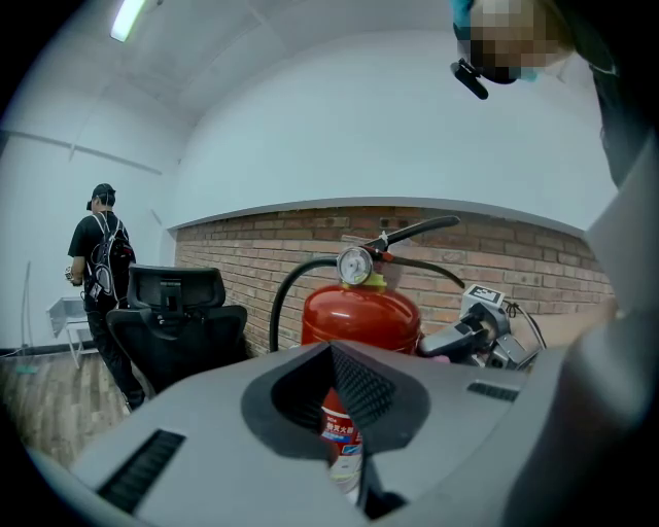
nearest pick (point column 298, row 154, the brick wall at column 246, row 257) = Point column 298, row 154.
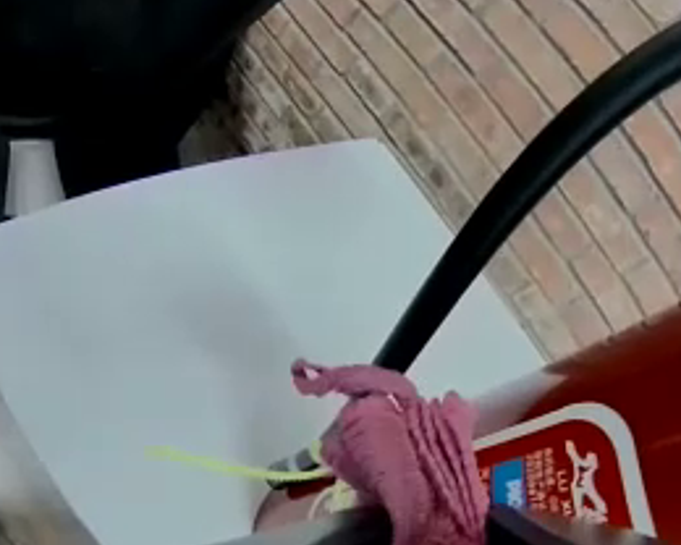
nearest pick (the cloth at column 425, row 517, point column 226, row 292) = The cloth at column 425, row 517.
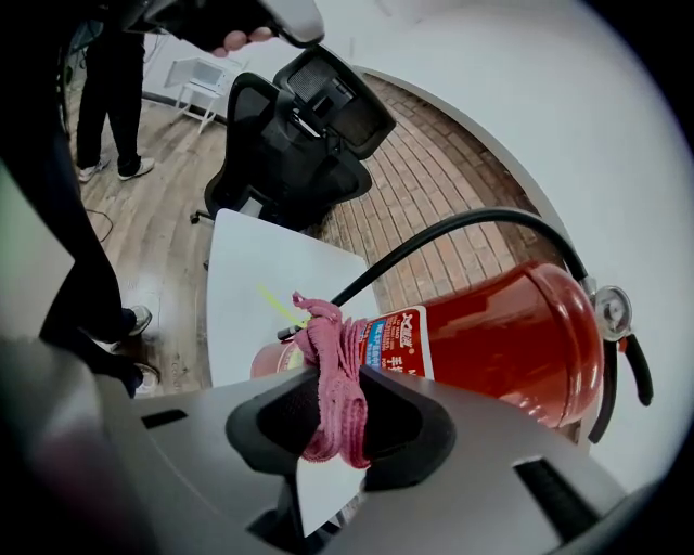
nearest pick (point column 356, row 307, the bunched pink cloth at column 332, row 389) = The bunched pink cloth at column 332, row 389.
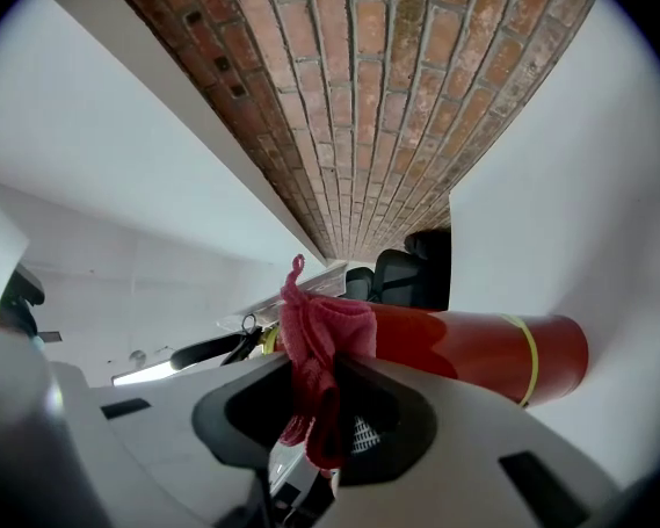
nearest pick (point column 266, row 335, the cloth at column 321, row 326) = The cloth at column 321, row 326.
